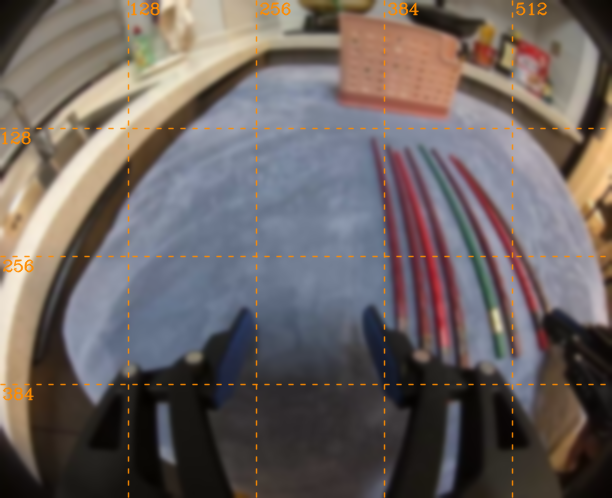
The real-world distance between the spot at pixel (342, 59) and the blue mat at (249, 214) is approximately 25.4 centimetres.
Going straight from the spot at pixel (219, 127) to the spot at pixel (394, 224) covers 25.6 centimetres.
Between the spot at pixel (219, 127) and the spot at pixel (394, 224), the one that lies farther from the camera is the spot at pixel (219, 127).
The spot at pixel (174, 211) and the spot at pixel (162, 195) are 3.5 centimetres apart.
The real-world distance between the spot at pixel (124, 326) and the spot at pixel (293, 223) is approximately 16.5 centimetres.
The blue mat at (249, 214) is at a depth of 19.1 centimetres.
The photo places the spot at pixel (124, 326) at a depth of 14.0 centimetres.
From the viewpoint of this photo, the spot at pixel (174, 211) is 19.8 centimetres away.
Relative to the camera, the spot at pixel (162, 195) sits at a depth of 21.0 centimetres.
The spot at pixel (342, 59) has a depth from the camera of 24.3 centimetres.
